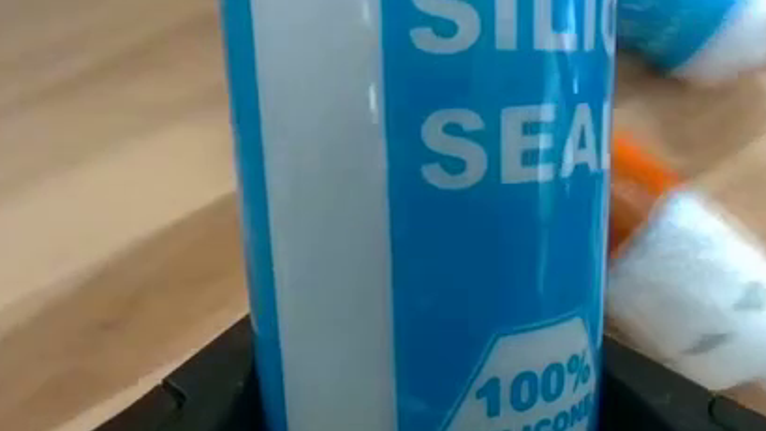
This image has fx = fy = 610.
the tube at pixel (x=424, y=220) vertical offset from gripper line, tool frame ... Up 3.7cm
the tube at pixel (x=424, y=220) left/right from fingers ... Left 0.6cm
